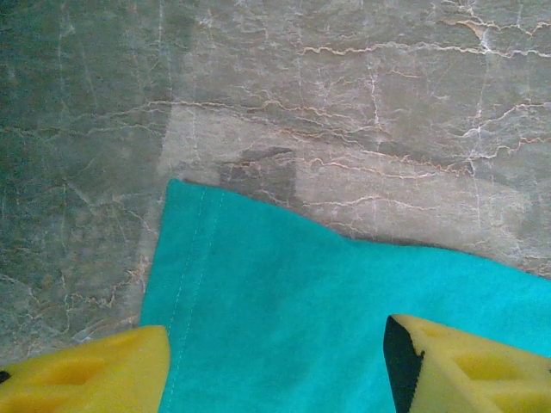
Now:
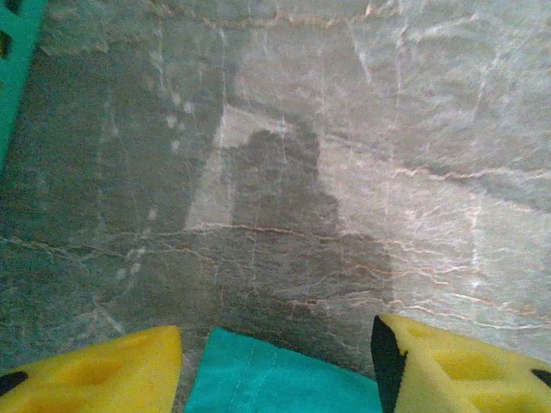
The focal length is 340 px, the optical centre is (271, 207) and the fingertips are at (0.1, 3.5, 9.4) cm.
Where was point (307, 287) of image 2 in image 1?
[241, 151]
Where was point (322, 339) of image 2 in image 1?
[258, 195]
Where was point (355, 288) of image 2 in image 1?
[281, 150]
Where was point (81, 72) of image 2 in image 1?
out of view
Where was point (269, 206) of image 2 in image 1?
[204, 84]
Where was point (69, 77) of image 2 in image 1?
out of view
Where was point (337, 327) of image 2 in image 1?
[270, 184]
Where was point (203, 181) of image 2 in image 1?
[148, 66]
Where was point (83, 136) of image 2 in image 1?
[44, 33]
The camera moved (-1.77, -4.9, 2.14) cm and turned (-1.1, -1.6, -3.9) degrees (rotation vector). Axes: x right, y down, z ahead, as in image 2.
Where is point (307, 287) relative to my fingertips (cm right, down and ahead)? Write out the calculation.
Same point in image 1: (241, 151)
Lens distortion: small
Without the rotation = (241, 151) rotated by (1.1, 1.6, 3.9) degrees = (255, 143)
Shift in y = 143 − 287 = -144 px
Pixels from centre = 143 − 207 = -64 px
Depth = (focal length × move down − pixels from centre × move ahead) ÷ shift = (340 × (-4.9) − (-64) × 2.14) ÷ (-144) = (-1666 − (-136.96)) ÷ (-144) = -1529.04 ÷ (-144) = 10.6 cm
Right of the camera = (x − centre x) × depth ÷ focal length = (307 − 271) × 10.6 ÷ 340 = 1.1 cm
Down from the camera = (y − centre y) × depth ÷ focal length = (287 − 207) × 10.6 ÷ 340 = 2.5 cm
From the fingertips = (right, down, depth) − fingertips = (1.1, 2.5, 10.6) − (0.1, 3.5, 9.4) = (1.0, -1.0, 1.2) cm
Between the fingers? no
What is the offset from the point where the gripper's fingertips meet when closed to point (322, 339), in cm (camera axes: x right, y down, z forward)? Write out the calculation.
Same point in image 1: (258, 195)
Lens distortion: small
Without the rotation = (258, 195) rotated by (1.1, 1.6, 3.9) degrees = (269, 188)
Shift in y = 188 − 339 = -151 px
Pixels from centre = 188 − 207 = -19 px
Depth = (focal length × move down − pixels from centre × move ahead) ÷ shift = (340 × (-4.9) − (-19) × 2.14) ÷ (-151) = (-1666 − (-40.66)) ÷ (-151) = -1625.34 ÷ (-151) = 10.8 cm
Right of the camera = (x − centre x) × depth ÷ focal length = (322 − 271) × 10.8 ÷ 340 = 1.6 cm
Down from the camera = (y − centre y) × depth ÷ focal length = (339 − 207) × 10.8 ÷ 340 = 4.2 cm
From the fingertips = (right, down, depth) − fingertips = (1.6, 4.2, 10.8) − (0.1, 3.5, 9.4) = (1.5, 0.7, 1.4) cm
Between the fingers? maybe
